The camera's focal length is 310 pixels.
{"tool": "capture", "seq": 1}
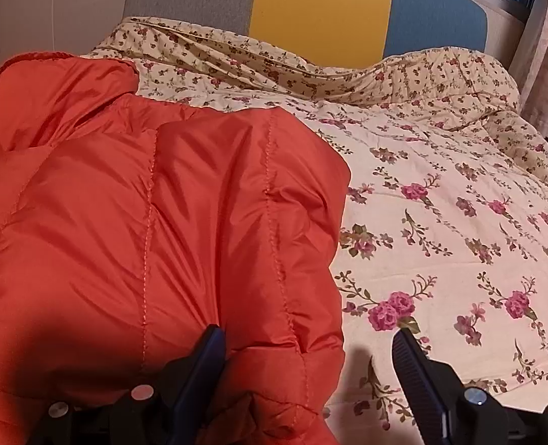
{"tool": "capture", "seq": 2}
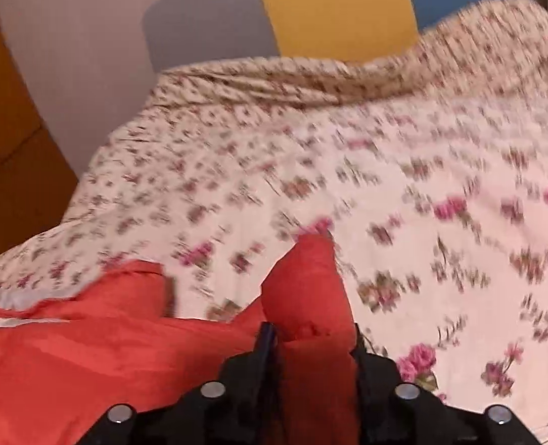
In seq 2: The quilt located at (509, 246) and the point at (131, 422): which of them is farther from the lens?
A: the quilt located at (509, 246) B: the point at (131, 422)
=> A: the quilt located at (509, 246)
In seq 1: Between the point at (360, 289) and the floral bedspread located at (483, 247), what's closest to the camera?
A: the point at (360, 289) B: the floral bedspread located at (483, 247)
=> A: the point at (360, 289)
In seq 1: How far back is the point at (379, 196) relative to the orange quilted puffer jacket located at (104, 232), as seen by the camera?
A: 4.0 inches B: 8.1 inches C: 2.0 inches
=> A: 4.0 inches
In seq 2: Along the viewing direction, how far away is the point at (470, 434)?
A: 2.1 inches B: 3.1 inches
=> A: 2.1 inches
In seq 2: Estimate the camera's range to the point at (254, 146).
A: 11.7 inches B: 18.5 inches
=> B: 18.5 inches
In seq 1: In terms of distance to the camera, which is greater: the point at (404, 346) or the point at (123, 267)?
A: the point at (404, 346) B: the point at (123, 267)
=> B: the point at (123, 267)
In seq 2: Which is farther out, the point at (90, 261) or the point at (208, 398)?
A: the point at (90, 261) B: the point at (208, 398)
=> A: the point at (90, 261)
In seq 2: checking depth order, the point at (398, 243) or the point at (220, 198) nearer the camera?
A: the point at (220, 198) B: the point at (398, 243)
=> B: the point at (398, 243)
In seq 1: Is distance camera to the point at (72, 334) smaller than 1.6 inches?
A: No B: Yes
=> A: No
